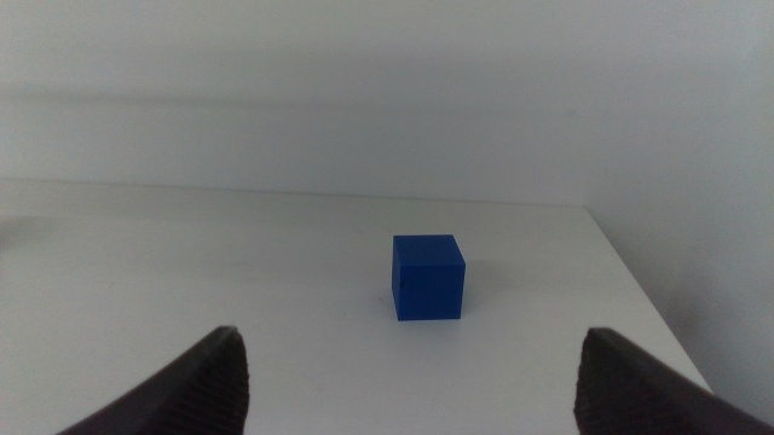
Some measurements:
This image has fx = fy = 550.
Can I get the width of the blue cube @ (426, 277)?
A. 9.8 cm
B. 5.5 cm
B.
